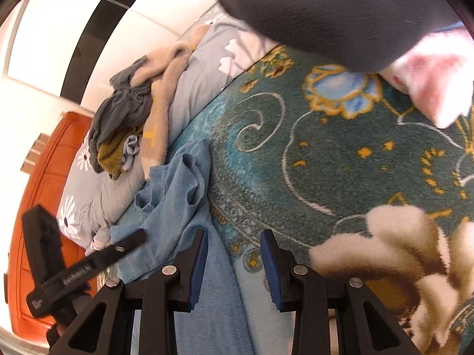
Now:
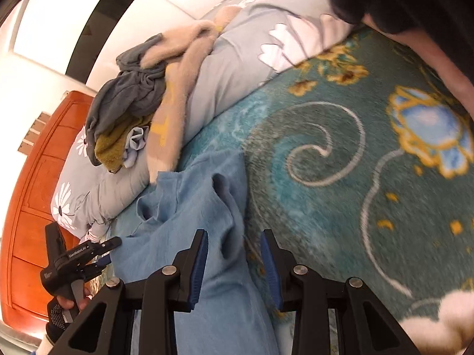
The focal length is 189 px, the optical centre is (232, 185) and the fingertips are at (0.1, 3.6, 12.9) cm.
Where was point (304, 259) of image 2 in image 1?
[248, 203]
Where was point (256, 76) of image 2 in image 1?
[218, 83]
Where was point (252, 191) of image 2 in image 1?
[214, 166]
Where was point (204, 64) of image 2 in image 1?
[180, 79]
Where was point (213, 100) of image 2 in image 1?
[188, 106]
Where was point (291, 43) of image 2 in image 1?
[240, 53]
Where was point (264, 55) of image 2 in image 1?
[221, 66]
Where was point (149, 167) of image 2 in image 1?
[143, 167]
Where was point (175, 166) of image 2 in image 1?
[163, 162]
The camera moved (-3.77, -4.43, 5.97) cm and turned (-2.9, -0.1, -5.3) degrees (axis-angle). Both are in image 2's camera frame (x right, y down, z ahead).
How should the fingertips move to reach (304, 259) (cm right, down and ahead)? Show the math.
Match in image 1: (248, 203)
Lens distortion: too large to triangulate
Estimated depth ≈ 12.0 cm
Right of the camera ≈ 5.1 cm
Down from the camera ≈ 5.2 cm
From the fingertips = (right, down, depth) - fingertips = (5.1, 5.2, 12.0) - (0.1, 3.6, 12.9) = (5.0, 1.6, -0.9) cm
Between the fingers? maybe
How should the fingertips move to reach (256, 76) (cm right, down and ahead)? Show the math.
Match in image 1: (218, 83)
Lens distortion: too large to triangulate
Estimated depth ≈ 20.7 cm
Right of the camera ≈ 3.0 cm
Down from the camera ≈ -13.7 cm
From the fingertips = (right, down, depth) - fingertips = (3.0, -13.7, 20.7) - (0.1, 3.6, 12.9) = (2.9, -17.3, 7.8) cm
Between the fingers? no
